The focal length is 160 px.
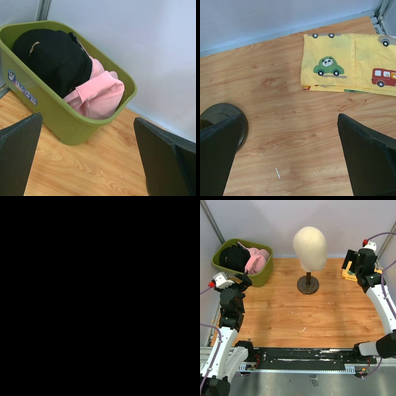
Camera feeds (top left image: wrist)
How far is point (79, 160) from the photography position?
44.3 cm

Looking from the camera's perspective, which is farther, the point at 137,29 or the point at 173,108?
the point at 173,108

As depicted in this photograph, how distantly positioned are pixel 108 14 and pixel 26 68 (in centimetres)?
32.6

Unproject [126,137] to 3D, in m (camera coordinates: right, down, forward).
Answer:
(0.101, 0.143, 0.578)

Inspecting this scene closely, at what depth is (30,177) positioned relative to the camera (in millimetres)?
361

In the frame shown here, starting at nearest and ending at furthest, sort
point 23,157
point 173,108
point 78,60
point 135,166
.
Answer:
point 23,157
point 78,60
point 135,166
point 173,108

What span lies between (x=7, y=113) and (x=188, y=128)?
720 millimetres

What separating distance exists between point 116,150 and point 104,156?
0.173ft

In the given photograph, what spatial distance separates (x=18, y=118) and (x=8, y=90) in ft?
0.37

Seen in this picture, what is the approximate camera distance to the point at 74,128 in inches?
14.59

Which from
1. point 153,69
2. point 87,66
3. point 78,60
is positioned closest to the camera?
point 78,60

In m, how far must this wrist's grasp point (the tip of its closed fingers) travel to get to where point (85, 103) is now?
0.25

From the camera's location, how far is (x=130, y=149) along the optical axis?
21.66 inches

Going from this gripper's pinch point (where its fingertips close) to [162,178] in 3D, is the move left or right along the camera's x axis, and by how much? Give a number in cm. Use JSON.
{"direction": "right", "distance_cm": 4.8}

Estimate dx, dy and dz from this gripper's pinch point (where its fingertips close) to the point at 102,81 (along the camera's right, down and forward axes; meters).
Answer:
(0.021, -0.056, 0.206)

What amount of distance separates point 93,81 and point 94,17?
0.30m

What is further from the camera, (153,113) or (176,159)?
(153,113)

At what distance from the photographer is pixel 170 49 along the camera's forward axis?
1.755ft

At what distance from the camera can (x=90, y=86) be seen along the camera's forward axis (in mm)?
342

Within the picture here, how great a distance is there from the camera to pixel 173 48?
1.742 ft

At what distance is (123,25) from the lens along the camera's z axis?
525 millimetres

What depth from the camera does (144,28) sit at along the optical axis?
51.6cm

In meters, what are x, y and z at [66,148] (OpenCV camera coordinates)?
(-0.089, 0.145, 0.448)

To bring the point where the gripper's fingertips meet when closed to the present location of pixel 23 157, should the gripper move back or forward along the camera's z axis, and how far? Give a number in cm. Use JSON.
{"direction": "back", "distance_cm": 4.2}

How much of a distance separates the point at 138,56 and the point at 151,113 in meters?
0.27

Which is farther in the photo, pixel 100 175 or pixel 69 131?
pixel 100 175

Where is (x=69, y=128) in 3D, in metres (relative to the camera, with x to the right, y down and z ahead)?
(-0.067, 0.073, 0.378)
